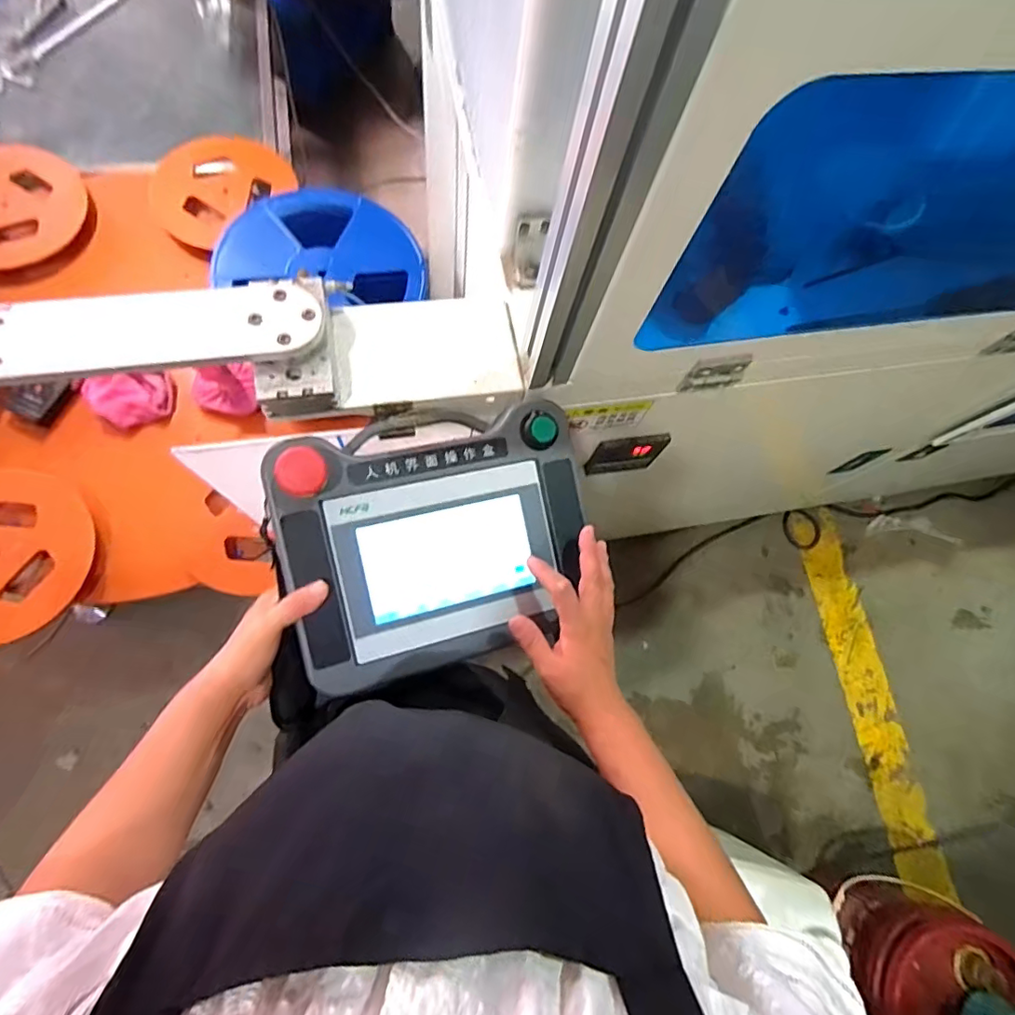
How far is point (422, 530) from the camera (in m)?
0.472
